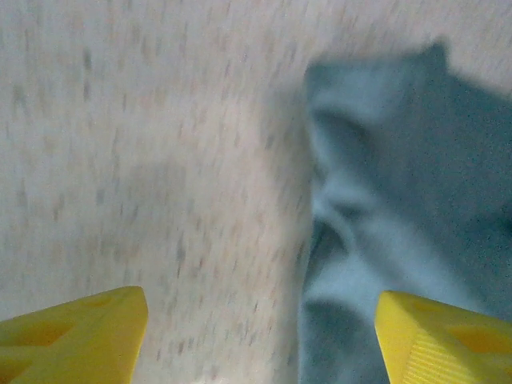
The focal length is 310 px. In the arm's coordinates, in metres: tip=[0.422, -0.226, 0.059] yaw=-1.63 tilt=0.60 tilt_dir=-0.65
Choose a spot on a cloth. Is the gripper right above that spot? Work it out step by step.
Cloth: pixel (411, 143)
Spot straight below the gripper: (223, 272)
Gap right in the picture: about 0.098 m
Gap up in the picture: about 0.061 m
Picture right, in the arm's axes = (cos(yaw), sin(yaw)) = (cos(-1.63), sin(-1.63)) = (-0.059, -0.998)
Picture up, in the arm's axes = (-sin(yaw), cos(yaw)) = (0.998, -0.059)
Move = gap right * picture right + gap up * picture up = 0.098 * (-0.059, -0.998) + 0.061 * (0.998, -0.059) = (0.055, -0.101) m
New position = tip + move = (0.422, -0.226) + (0.055, -0.101) = (0.477, -0.327) m
Length of the move = sqrt(0.055^2 + (-0.101)^2) = 0.115 m
Lined up (within 0.02 m)? 0.115 >= 0.02, so no
